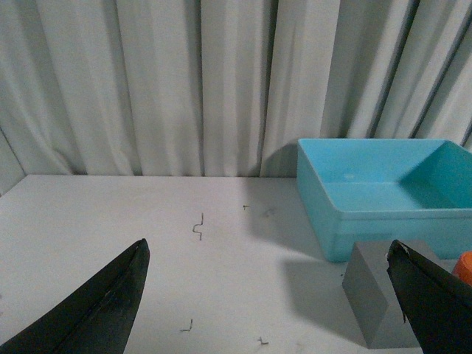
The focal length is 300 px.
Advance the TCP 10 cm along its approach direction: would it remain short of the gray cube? Yes.
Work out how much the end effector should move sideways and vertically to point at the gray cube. 13.9 cm to the right, 21.4 cm down.
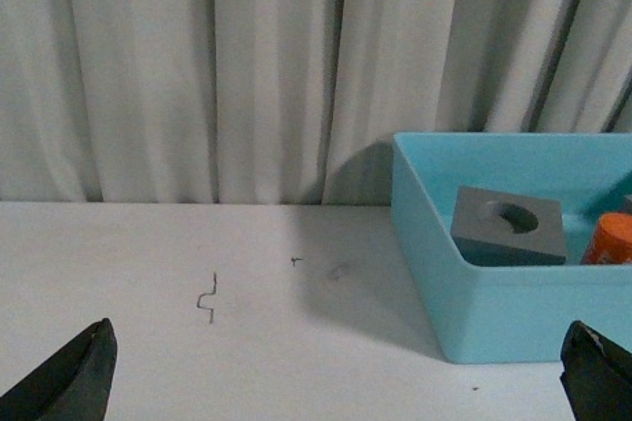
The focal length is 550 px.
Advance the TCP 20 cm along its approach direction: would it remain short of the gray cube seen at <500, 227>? Yes.
